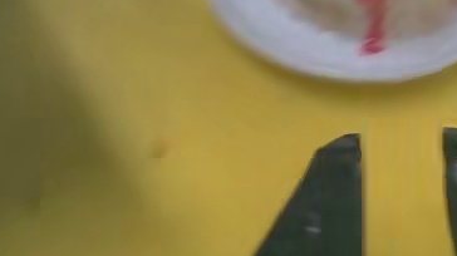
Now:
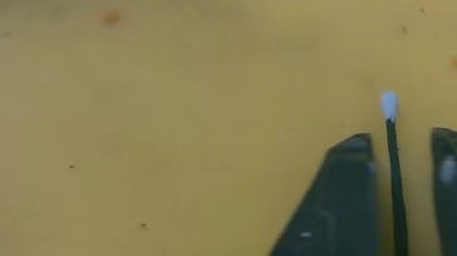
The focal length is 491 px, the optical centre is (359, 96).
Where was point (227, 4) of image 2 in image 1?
[134, 190]
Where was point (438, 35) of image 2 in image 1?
hidden
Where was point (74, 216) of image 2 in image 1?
out of view
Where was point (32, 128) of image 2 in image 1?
out of view
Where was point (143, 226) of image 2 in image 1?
out of view
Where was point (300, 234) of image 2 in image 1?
on the gripper
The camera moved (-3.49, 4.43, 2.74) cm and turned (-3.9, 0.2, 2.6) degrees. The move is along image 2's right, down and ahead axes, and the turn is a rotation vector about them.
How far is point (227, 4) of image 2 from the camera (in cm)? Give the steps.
Same point in image 1: (134, 190)
Lens distortion: small
Corrected for the turn = (134, 190) rotated by (3.9, -0.2, -2.6) degrees = (138, 166)
Disparity in y = 166 - 4 = 162 px
Pixels from centre = 166 - 96 = 70 px
Depth = (focal length · move down - pixels from centre · move ahead) / disparity = (491 · 4.43 - 70 · 2.74) / 162 = (2175.13 - 191.8) / 162 = 1983.33 / 162 = 12.2 cm
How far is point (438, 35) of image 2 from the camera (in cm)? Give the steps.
Same point in image 1: hidden, so can't triangulate
Depth ≈ 11.9 cm
